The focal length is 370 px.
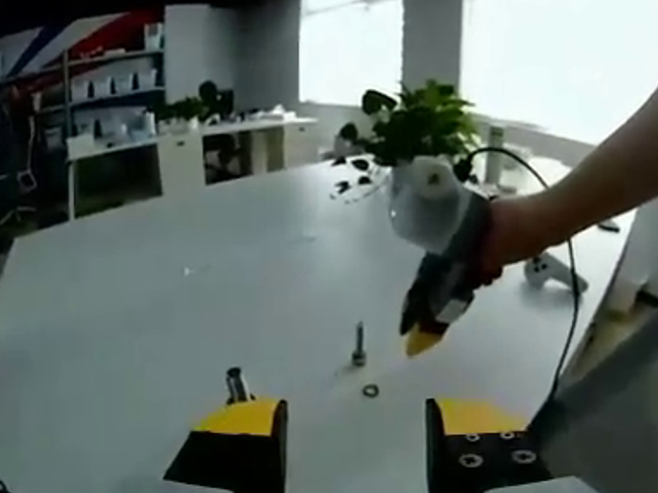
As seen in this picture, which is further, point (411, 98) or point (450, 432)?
point (411, 98)

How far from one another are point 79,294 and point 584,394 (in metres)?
0.792

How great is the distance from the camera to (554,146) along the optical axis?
2080mm

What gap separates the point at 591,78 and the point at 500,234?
94.19 inches

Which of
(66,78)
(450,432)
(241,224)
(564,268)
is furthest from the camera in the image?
(66,78)

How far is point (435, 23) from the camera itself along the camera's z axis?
2480 millimetres

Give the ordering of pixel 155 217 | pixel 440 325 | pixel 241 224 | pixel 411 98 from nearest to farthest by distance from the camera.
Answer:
1. pixel 440 325
2. pixel 241 224
3. pixel 155 217
4. pixel 411 98

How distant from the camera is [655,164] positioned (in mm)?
186

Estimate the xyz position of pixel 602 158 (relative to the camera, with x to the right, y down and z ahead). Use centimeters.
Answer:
(21.3, -6.8, 22.1)

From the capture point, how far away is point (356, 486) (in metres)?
0.276

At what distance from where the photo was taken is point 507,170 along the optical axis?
4.502ft

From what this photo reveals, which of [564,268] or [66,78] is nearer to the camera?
[564,268]

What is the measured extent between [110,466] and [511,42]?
294.5cm

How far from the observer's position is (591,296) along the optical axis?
532mm

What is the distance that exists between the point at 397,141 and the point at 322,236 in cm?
39.5

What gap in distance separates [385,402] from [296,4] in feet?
16.587

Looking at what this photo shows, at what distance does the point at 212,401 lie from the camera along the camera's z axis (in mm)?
372

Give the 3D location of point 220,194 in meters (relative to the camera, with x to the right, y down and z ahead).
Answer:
(-0.339, -0.159, 1.098)

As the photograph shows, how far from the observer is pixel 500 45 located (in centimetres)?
218.5

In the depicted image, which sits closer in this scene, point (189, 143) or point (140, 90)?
point (189, 143)

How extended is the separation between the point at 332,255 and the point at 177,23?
5.825 metres

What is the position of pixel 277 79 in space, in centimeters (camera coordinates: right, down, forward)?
(-75.8, -236.3, 478.2)

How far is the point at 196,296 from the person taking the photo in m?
0.574
